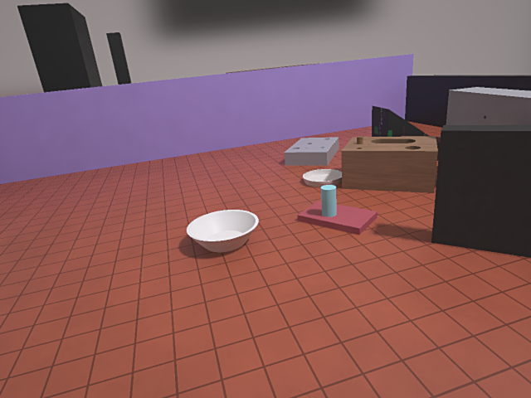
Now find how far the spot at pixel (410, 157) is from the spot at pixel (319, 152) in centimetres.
22.8 centimetres
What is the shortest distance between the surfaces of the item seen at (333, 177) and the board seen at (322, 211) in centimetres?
8.4 centimetres
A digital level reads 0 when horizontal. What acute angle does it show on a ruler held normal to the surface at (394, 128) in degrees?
0 degrees
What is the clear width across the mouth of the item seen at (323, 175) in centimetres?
7.2 centimetres
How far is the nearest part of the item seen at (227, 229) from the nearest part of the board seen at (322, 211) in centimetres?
6.5 centimetres
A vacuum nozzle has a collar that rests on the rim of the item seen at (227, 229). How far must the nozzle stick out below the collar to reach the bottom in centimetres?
2.3 centimetres
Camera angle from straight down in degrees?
69 degrees
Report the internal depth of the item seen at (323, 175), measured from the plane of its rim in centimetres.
0.9 centimetres
